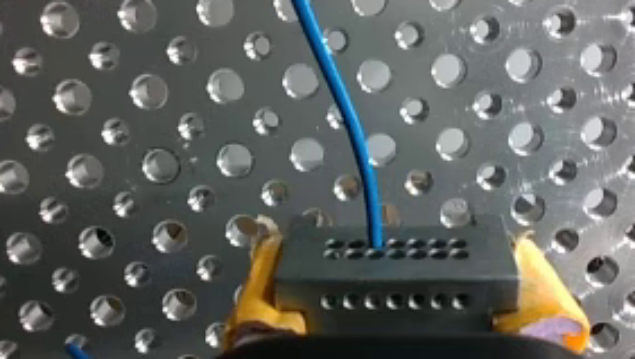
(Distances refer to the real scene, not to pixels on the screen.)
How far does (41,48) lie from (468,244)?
127 mm

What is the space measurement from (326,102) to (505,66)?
4.9 centimetres

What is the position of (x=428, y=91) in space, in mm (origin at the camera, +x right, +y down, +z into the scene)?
(30, -24, 181)

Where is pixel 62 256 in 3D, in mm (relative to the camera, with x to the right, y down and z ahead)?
(-70, 21, 197)

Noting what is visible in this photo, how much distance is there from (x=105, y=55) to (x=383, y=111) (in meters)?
0.075

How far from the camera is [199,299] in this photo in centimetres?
19.8

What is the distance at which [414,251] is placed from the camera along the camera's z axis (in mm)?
118

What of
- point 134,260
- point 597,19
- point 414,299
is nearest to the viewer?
point 414,299

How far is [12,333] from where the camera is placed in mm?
203

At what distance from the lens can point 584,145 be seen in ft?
0.597

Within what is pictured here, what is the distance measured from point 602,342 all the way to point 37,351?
163 mm

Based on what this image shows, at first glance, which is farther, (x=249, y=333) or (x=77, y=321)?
(x=77, y=321)

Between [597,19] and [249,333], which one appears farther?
[597,19]

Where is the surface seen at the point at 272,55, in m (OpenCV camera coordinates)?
(-0.012, -0.033, 0.182)

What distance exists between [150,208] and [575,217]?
4.66 inches

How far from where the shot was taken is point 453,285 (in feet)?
0.361

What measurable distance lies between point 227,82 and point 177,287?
60mm

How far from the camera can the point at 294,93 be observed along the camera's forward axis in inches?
7.26

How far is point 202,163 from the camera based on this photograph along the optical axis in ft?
0.622

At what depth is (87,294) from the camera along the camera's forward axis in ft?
0.654

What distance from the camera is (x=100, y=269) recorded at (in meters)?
0.198

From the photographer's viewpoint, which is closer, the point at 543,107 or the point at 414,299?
the point at 414,299

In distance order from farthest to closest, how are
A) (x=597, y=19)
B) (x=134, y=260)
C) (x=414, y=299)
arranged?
(x=134, y=260) → (x=597, y=19) → (x=414, y=299)
